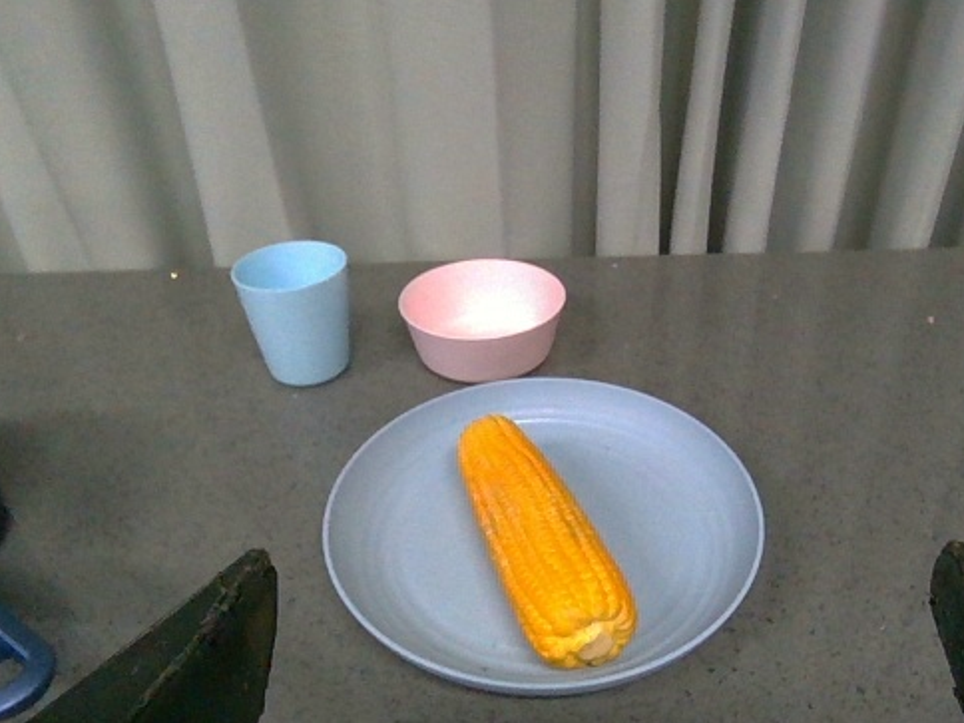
Along the gripper's axis, how far is the corn ahead of the jaws? (in centimetres)
Answer:
18.2 cm more.
How far ahead along the tool axis is the plate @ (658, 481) from the TCP? (in centimetres)
Answer:
Roughly 29.7 cm.
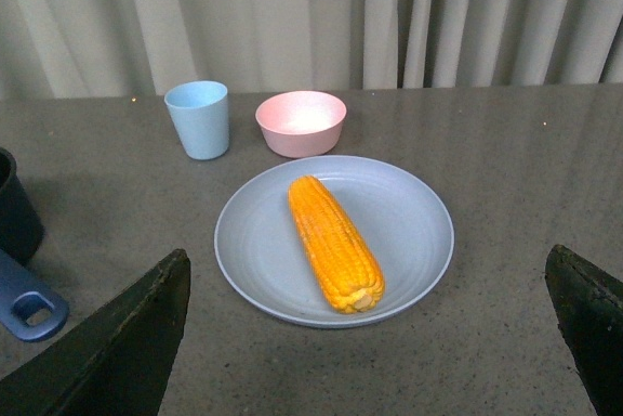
Along the gripper's axis, how far is the corn ahead of the jaws? (in centimetres)
Answer:
17.9 cm more.
How far ahead along the tool axis is the pot handle from the TCP? (in centimetres)
Answer:
Roughly 11.3 cm.
